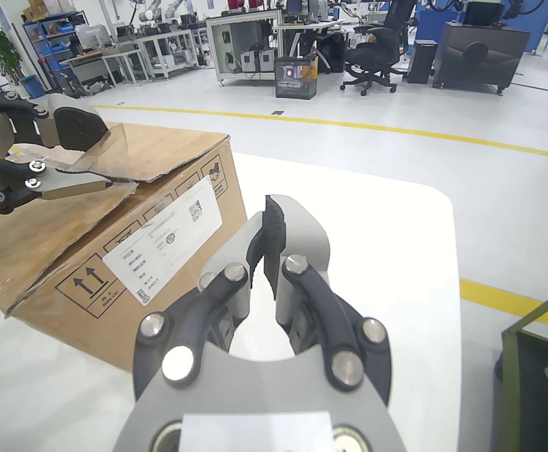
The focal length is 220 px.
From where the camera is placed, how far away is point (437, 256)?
0.31 meters

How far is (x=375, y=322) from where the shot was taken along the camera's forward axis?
0.07 m

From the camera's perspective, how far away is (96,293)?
0.17m

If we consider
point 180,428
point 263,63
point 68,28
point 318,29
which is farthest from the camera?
point 68,28

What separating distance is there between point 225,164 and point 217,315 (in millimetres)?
219

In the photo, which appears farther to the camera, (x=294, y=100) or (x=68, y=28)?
(x=68, y=28)

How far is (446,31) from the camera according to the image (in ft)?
7.60

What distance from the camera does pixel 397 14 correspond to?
2.19m

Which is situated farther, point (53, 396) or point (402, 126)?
point (402, 126)

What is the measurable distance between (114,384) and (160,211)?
0.653 ft

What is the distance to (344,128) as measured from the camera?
1995 millimetres

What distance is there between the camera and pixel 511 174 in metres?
1.38

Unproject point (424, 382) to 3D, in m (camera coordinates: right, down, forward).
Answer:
(0.144, 0.150, 0.212)

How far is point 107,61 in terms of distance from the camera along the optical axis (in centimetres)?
396.7

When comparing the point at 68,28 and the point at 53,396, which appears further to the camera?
the point at 68,28

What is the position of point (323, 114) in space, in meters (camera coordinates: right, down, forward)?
(0.498, -1.121, 2.230)

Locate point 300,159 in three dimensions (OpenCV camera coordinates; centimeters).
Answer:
(19.1, -49.7, 169.0)

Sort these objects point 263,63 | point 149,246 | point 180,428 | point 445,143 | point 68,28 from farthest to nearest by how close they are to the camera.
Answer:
point 68,28, point 263,63, point 445,143, point 149,246, point 180,428

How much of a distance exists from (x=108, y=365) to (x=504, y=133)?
9.082 feet

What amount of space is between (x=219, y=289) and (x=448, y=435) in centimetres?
25.2

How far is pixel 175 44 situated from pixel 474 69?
499.7cm

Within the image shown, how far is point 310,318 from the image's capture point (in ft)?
0.25

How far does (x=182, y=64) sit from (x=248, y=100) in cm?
277.2
